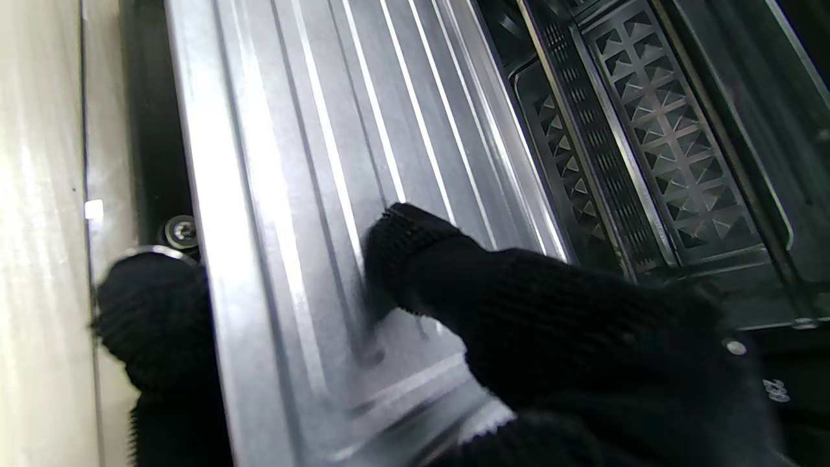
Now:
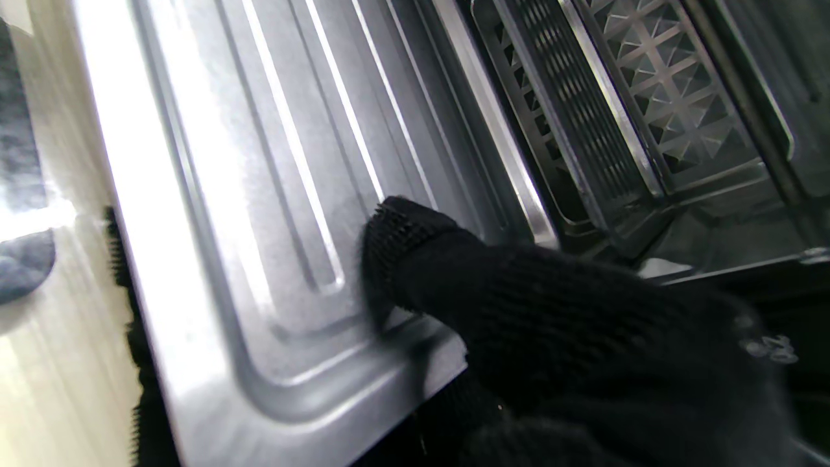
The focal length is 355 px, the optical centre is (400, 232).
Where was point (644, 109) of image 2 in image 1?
[664, 189]
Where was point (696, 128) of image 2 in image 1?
[708, 211]
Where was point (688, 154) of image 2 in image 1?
[700, 232]
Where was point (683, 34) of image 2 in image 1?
[701, 132]
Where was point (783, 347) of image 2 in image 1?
[778, 389]
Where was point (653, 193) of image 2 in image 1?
[669, 263]
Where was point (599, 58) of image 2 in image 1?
[627, 141]
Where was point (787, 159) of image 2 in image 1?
[786, 249]
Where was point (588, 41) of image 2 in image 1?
[618, 126]
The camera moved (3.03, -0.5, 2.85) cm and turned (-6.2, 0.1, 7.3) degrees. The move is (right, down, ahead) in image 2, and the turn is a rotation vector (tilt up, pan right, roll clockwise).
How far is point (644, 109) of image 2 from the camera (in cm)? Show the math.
In image 1: (664, 189)
Lens distortion: small
Corrected for the turn = (664, 189) rotated by (6.2, -0.1, -7.3) degrees = (659, 115)
Disparity in x = 659 - 644 = 15 px
Pixels from centre = 659 - 400 = 259 px
Depth = (focal length * move right - pixels from centre * move ahead) / disparity = (355 * 3.03 - 259 * 2.85) / 15 = (1075.65 - 738.15) / 15 = 337.5 / 15 = 22.5 cm
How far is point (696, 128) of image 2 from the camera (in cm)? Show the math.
In image 1: (708, 211)
Lens distortion: small
Corrected for the turn = (708, 211) rotated by (6.2, -0.1, -7.3) degrees = (705, 132)
Disparity in x = 705 - 696 = 9 px, too small to triangulate
Estimated depth: about 21.0 cm
